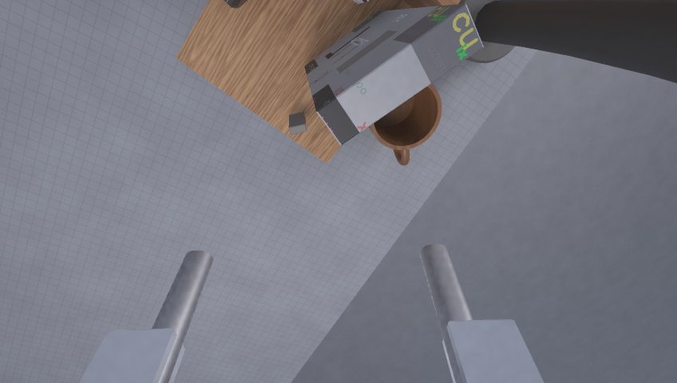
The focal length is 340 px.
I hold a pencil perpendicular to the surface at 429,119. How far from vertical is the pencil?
89°.
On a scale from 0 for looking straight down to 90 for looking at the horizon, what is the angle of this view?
28°.
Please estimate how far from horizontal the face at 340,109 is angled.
0°.
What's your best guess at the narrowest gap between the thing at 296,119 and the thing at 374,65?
4 cm.
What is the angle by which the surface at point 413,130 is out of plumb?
3°.
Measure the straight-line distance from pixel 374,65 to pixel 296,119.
21 cm.
